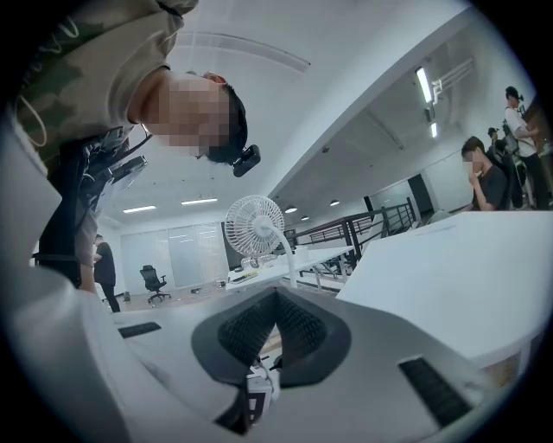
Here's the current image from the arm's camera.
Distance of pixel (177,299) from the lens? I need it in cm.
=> around 250.0 cm
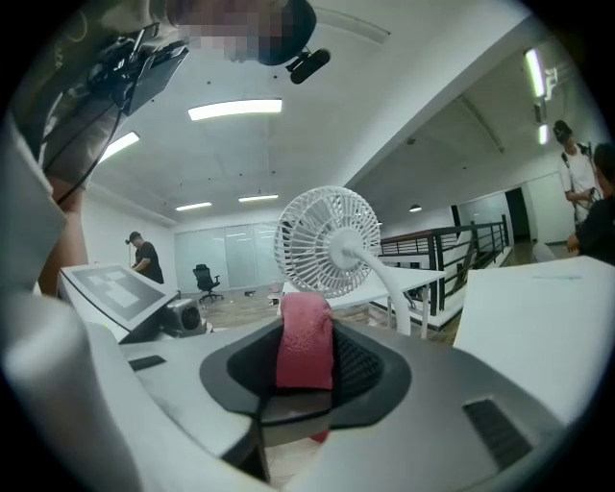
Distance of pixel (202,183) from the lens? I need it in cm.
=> around 379.4 cm
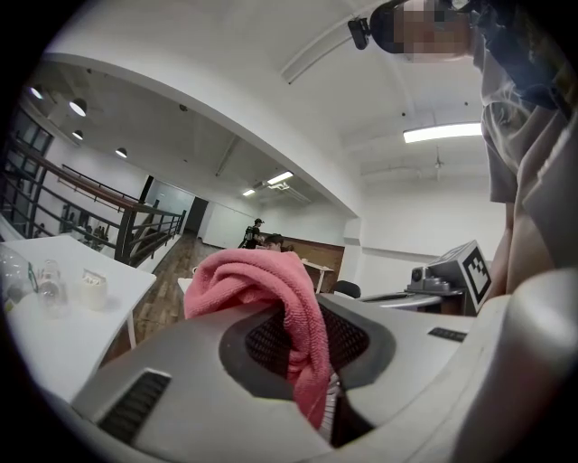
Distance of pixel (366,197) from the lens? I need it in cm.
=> around 306.8 cm
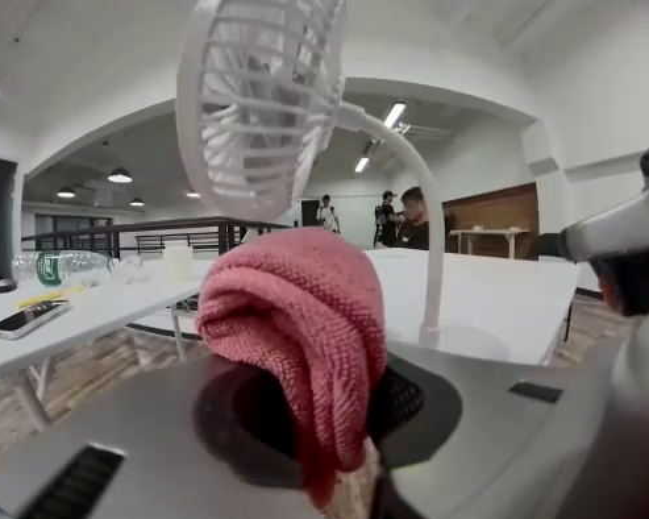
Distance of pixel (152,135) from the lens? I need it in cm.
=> around 285.4 cm
